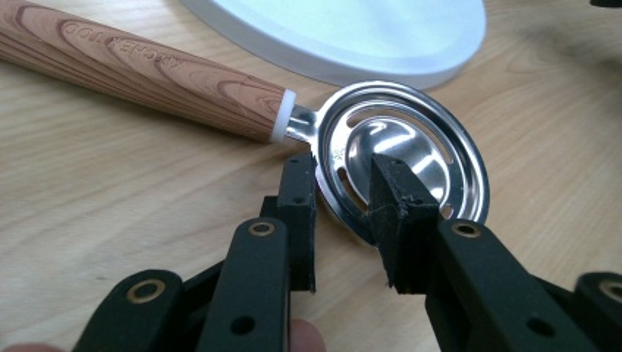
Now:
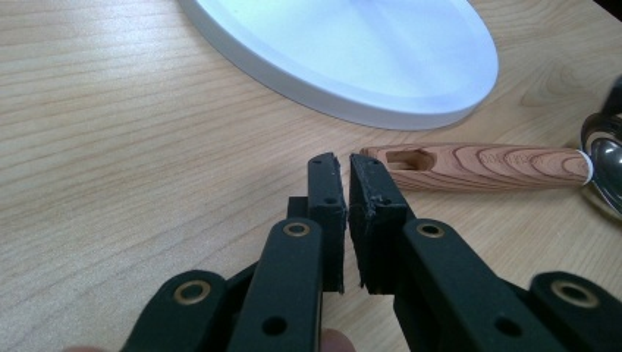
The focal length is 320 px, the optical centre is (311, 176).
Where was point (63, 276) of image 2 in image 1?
[1, 223]
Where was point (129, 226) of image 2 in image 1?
[76, 176]
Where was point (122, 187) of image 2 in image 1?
[70, 136]
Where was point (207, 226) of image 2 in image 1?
[160, 179]
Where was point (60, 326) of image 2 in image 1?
out of view
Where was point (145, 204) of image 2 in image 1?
[95, 155]
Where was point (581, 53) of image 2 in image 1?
[579, 21]
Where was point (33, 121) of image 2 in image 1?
out of view
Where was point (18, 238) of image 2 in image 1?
out of view
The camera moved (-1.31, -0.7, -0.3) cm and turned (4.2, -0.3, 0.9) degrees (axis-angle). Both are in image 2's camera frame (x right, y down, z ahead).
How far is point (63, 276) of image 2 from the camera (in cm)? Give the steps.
In image 1: (1, 223)
Lens distortion: small
With the camera's turn undone = (1, 223) rotated by (-4.2, 0.3, -0.9) degrees = (1, 252)
Shift in x = 1 - 63 = -62 px
Pixels from centre = 1 - 311 = -310 px
Depth = (focal length * move right - pixels from centre * move ahead) / shift = (320 * (-1.31) - (-310) * (-0.3)) / (-62) = (-419.2 - 93) / (-62) = -512.2 / (-62) = 8.3 cm
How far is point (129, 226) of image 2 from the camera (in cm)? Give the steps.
In image 1: (76, 176)
Lens distortion: small
With the camera's turn undone = (76, 176) rotated by (-4.2, 0.3, -0.9) degrees = (78, 203)
Shift in x = 78 - 129 = -51 px
Pixels from centre = 78 - 311 = -233 px
Depth = (focal length * move right - pixels from centre * move ahead) / shift = (320 * (-1.31) - (-233) * (-0.3)) / (-51) = (-419.2 - 69.9) / (-51) = -489.1 / (-51) = 9.6 cm
